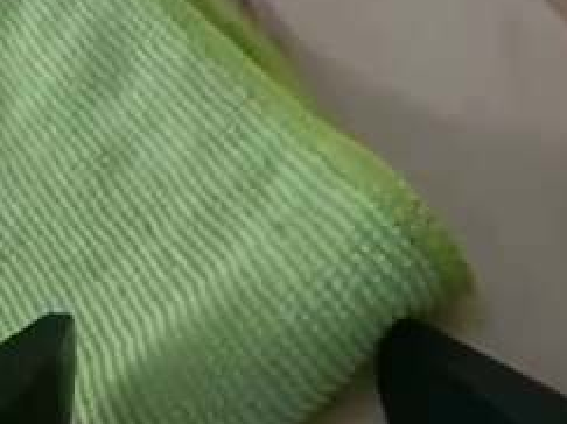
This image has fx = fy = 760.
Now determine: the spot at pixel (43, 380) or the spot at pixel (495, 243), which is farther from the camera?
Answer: The spot at pixel (495, 243).
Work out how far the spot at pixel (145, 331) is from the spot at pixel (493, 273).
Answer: Approximately 53 mm.
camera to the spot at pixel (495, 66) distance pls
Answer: Approximately 131 mm.
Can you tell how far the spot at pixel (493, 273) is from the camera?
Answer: Approximately 118 mm.
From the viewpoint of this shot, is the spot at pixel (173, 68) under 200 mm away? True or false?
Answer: True.
